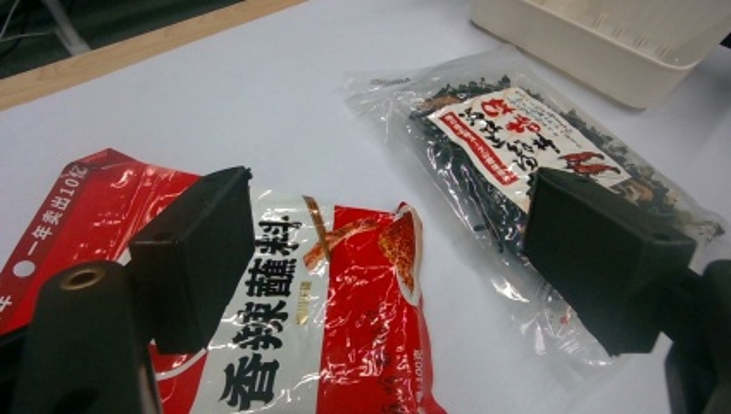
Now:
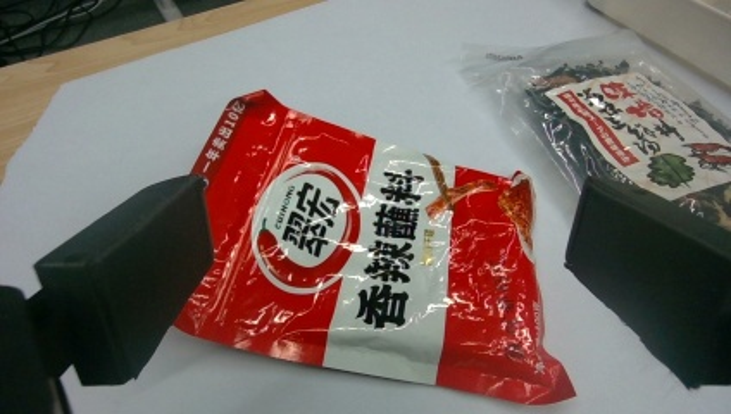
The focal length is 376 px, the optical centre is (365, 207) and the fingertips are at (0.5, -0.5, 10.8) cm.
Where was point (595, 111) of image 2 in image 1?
[476, 131]
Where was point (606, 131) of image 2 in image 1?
[486, 151]
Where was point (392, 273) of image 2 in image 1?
[263, 339]
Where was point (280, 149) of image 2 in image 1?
[134, 212]
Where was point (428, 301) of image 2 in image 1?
[300, 367]
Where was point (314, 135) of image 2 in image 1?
[177, 191]
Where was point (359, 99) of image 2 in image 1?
[237, 141]
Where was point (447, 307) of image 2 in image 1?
[320, 373]
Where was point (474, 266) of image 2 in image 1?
[352, 319]
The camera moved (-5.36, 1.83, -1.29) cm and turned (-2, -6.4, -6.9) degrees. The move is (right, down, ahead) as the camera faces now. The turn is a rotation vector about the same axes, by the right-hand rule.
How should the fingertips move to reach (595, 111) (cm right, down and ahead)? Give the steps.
In image 1: (476, 131)
Lens distortion: small
With the camera's turn undone = (476, 131) rotated by (2, 6.4, 6.9) degrees = (534, 131)
Disparity in x = 534 - 595 = -61 px
Pixels from centre = 534 - 365 = 169 px
Depth = (focal length × move right - pixels from centre × move ahead) / disparity = (376 × (-5.36) - 169 × (-1.29)) / (-61) = (-2015.36 - (-218.01)) / (-61) = -1797.35 / (-61) = 29.5 cm
Right of the camera ≈ 18.3 cm
Down from the camera ≈ -7.6 cm
From the fingertips = (right, down, depth) - fingertips = (18.3, -7.6, 29.5) - (0.5, -0.5, 10.8) = (17.8, -7.1, 18.7) cm
Between the fingers? no
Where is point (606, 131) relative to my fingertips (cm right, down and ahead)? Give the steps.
In image 1: (486, 151)
Lens distortion: small
With the camera's turn undone = (486, 151) rotated by (2, 6.4, 6.9) degrees = (542, 153)
Disparity in x = 542 - 606 = -64 px
Pixels from centre = 542 - 365 = 177 px
Depth = (focal length × move right - pixels from centre × move ahead) / disparity = (376 × (-5.36) - 177 × (-1.29)) / (-64) = (-2015.36 - (-228.33)) / (-64) = -1787.03 / (-64) = 27.9 cm
Right of the camera ≈ 18.0 cm
Down from the camera ≈ -5.7 cm
From the fingertips = (right, down, depth) - fingertips = (18.0, -5.7, 27.9) - (0.5, -0.5, 10.8) = (17.5, -5.2, 17.1) cm
Between the fingers? no
